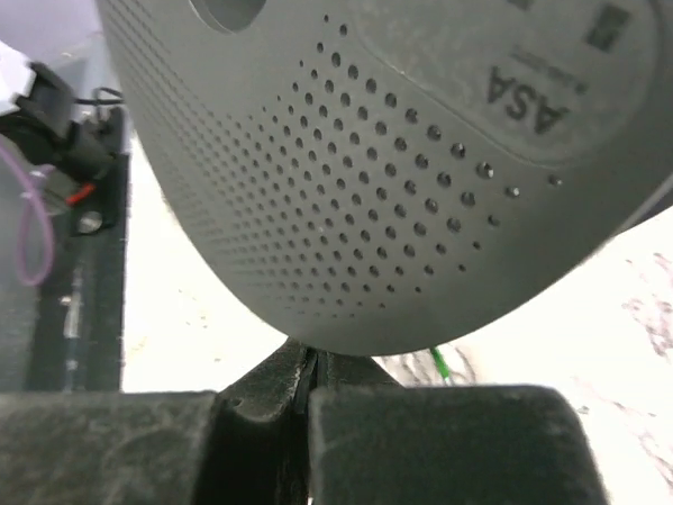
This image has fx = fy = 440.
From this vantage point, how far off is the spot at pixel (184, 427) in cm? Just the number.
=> 3.2
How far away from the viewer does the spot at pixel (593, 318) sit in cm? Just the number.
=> 34.7
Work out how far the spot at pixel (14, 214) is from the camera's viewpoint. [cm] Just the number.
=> 62.9
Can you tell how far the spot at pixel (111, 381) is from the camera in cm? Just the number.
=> 46.7
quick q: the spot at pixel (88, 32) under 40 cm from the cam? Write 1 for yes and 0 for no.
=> 0
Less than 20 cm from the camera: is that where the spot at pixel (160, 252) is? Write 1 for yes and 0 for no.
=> 0
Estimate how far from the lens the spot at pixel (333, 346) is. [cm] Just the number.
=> 9.9
